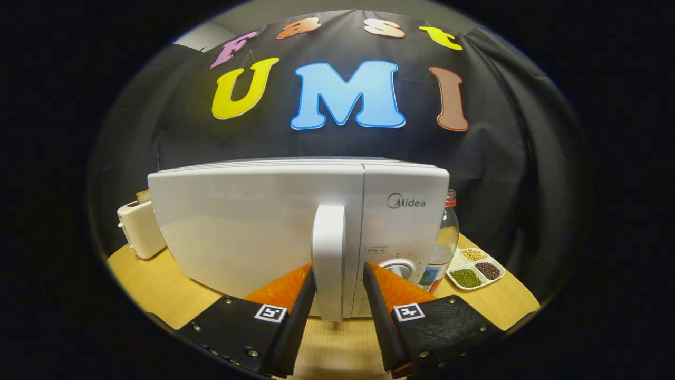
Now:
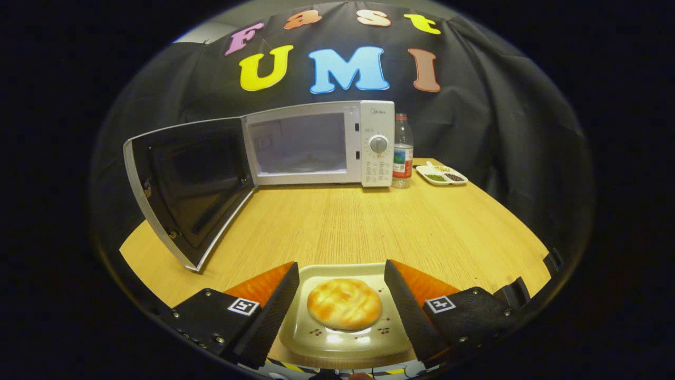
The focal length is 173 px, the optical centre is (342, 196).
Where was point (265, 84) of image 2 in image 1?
[236, 111]
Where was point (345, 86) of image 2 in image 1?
[340, 120]
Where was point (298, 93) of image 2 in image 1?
[275, 127]
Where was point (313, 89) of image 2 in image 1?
[294, 123]
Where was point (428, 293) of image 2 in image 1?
on the gripper
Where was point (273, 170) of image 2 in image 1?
hidden
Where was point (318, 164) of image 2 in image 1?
hidden
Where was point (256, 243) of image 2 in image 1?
out of view
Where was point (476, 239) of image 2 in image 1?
out of view
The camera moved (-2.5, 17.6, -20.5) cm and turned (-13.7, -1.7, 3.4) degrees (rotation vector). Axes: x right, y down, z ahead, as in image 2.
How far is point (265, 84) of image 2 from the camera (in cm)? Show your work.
Same point in image 1: (236, 111)
Lens distortion: too large to triangulate
Depth by eye: about 59.6 cm
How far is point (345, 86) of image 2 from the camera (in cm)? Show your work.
Same point in image 1: (340, 120)
Lens distortion: too large to triangulate
Depth by eye: about 60.1 cm
